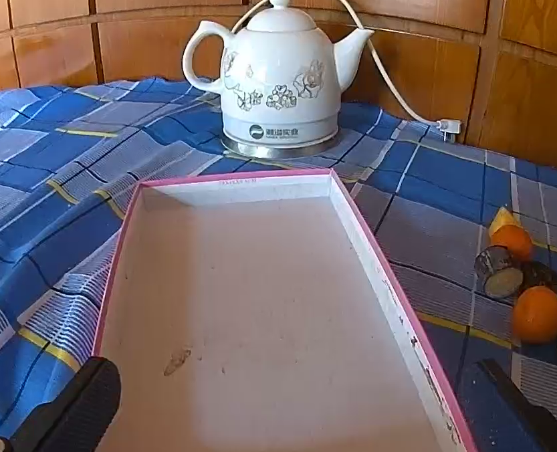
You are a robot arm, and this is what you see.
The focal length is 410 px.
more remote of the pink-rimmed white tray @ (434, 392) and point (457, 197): Point (457, 197).
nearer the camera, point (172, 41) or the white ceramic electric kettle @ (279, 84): The white ceramic electric kettle @ (279, 84).
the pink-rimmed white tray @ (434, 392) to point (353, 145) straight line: 0.376 metres.
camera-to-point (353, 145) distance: 0.520 metres.
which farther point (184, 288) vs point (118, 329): Point (184, 288).
